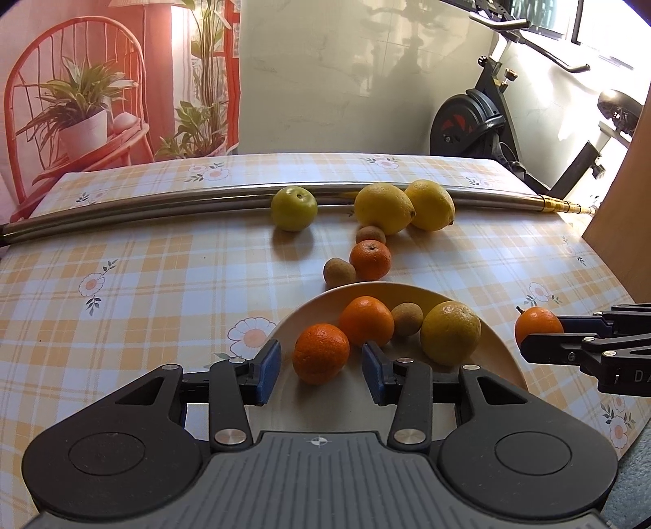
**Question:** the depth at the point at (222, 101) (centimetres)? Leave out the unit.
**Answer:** 94.5

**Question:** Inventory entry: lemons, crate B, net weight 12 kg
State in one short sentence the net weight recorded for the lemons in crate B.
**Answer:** The recorded net weight is 12 kg.

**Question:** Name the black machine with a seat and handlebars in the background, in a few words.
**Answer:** An exercise bike

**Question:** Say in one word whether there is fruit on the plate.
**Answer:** Yes

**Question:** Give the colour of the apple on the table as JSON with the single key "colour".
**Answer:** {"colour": "green"}

